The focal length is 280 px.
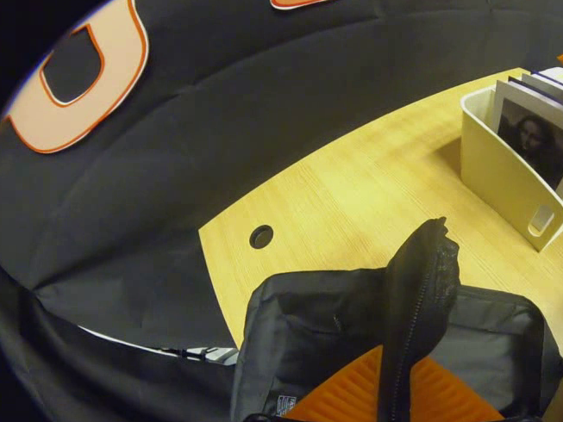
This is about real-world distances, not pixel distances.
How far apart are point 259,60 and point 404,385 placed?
0.495 metres

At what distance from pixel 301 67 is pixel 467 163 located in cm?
35.1

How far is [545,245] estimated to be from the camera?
0.267 m

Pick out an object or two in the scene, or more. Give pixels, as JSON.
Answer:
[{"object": "schoolbag", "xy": [388, 333]}]

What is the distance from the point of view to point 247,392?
0.304 meters

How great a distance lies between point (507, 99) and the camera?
250 mm

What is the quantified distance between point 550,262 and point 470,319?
20.5 centimetres

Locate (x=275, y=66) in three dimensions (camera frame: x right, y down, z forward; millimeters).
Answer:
(-36, -278, 420)

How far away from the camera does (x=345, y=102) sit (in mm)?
536

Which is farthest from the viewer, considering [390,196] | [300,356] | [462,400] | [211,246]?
[211,246]

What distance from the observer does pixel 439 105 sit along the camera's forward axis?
22.52 inches

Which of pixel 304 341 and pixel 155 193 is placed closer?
pixel 304 341

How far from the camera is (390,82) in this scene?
0.516 meters

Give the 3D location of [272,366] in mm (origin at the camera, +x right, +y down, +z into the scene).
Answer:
(-30, 232, 323)

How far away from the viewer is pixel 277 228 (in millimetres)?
563

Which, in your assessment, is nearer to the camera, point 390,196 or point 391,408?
point 391,408

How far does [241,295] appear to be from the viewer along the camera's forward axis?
1.689 ft

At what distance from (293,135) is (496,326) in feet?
1.753
